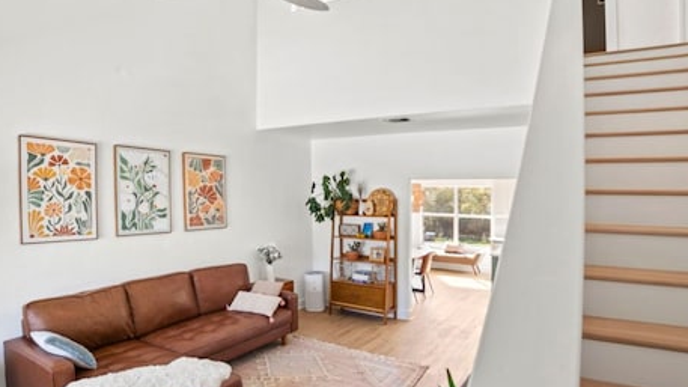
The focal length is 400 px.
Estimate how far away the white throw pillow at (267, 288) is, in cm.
429.3
